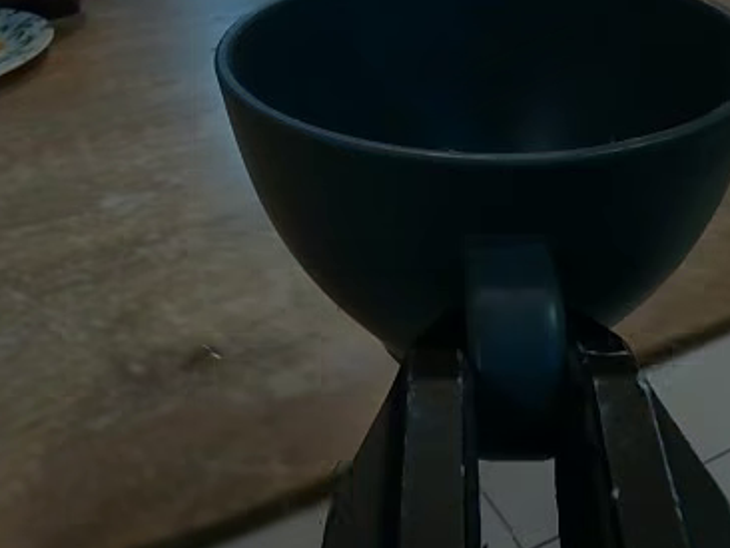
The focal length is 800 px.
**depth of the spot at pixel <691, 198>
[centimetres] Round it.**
The camera is 11 centimetres from the spot at pixel <691, 198>.

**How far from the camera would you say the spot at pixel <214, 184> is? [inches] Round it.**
I'd estimate 13 inches.

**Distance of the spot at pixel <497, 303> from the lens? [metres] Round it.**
0.09 metres or so.

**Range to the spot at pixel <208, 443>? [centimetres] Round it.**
21 centimetres, roughly.

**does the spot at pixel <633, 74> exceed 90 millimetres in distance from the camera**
yes

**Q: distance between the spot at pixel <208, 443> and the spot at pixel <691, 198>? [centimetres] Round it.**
That's roughly 14 centimetres.

